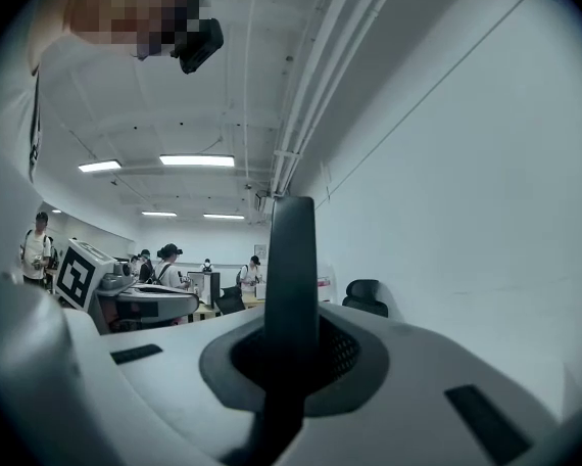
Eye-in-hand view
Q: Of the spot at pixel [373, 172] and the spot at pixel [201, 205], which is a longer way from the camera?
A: Between the spot at pixel [201, 205] and the spot at pixel [373, 172], the one that lies farther from the camera is the spot at pixel [201, 205].
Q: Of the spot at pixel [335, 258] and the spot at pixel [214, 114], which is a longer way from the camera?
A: Between the spot at pixel [214, 114] and the spot at pixel [335, 258], the one that lies farther from the camera is the spot at pixel [214, 114].
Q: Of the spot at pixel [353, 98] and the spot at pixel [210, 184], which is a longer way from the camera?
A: Between the spot at pixel [210, 184] and the spot at pixel [353, 98], the one that lies farther from the camera is the spot at pixel [210, 184].
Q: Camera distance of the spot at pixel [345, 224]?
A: The spot at pixel [345, 224] lies at roughly 1.53m from the camera.
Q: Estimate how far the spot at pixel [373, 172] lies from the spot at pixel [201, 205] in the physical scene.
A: A string stretched from the spot at pixel [201, 205] to the spot at pixel [373, 172] would measure 5.52m.
